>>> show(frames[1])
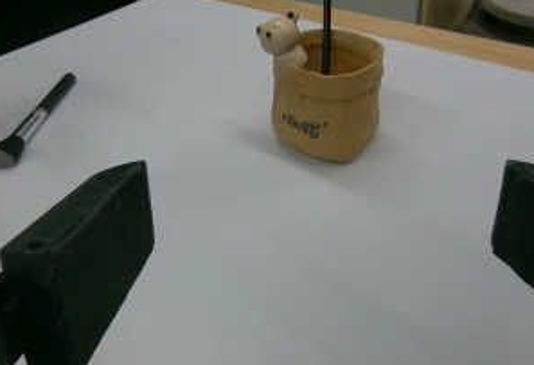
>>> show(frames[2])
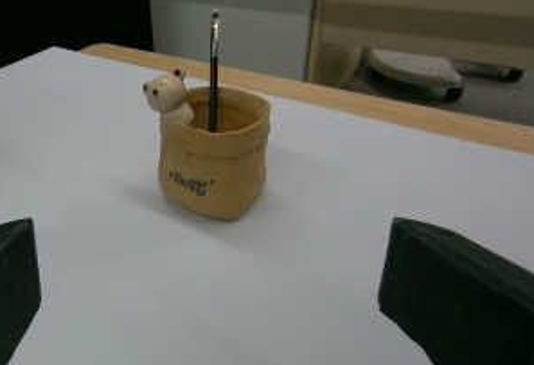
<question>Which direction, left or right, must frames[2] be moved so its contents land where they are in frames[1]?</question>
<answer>Right</answer>
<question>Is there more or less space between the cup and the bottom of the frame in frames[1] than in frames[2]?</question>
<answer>More</answer>
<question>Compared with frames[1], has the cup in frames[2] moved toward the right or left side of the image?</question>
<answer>Left</answer>
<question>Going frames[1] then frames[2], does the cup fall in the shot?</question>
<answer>Yes</answer>
